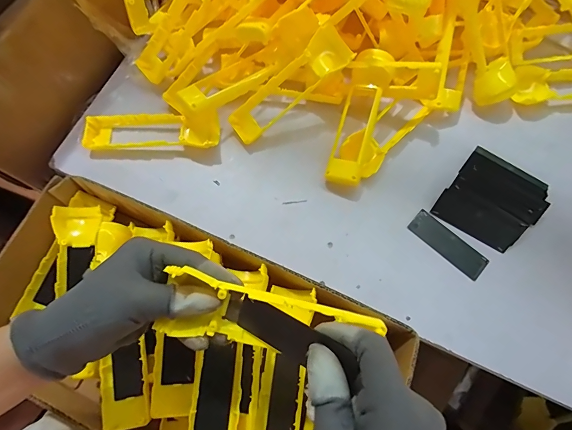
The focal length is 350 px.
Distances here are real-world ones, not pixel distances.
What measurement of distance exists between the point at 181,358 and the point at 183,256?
0.454 feet

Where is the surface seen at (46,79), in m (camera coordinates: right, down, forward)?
(-0.279, -0.158, 0.408)

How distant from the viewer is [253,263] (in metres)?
0.37

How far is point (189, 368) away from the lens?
0.34m

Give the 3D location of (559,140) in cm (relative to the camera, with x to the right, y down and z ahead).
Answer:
(35.2, -9.5, 45.1)

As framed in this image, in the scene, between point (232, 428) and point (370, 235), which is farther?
point (370, 235)

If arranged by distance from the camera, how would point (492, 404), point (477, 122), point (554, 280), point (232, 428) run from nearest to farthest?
point (232, 428) < point (554, 280) < point (477, 122) < point (492, 404)

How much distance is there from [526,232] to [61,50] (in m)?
0.58

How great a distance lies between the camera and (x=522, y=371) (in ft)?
1.19

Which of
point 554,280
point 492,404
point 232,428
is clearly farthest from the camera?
point 492,404

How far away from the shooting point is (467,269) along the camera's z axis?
394mm

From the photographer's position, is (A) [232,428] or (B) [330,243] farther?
(B) [330,243]

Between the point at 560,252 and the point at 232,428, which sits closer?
the point at 232,428

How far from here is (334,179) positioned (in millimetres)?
409

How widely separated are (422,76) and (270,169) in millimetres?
206

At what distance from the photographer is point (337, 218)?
16.27 inches

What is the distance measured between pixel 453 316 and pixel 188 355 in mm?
282

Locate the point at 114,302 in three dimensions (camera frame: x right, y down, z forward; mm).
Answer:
(-112, 57, 229)

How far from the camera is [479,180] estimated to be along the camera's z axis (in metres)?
0.41

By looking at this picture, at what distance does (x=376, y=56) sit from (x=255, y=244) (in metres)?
0.27

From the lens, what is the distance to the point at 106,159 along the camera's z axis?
0.44 meters

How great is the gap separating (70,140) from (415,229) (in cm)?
44.2

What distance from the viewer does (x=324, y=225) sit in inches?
16.17
